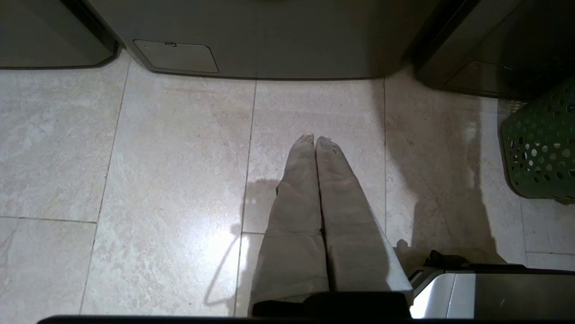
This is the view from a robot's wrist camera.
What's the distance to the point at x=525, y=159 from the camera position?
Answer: approximately 63.8 centimetres
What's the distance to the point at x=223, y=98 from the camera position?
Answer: approximately 74.2 centimetres
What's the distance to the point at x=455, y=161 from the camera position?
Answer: approximately 71.6 centimetres
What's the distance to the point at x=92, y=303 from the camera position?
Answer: approximately 64.7 centimetres
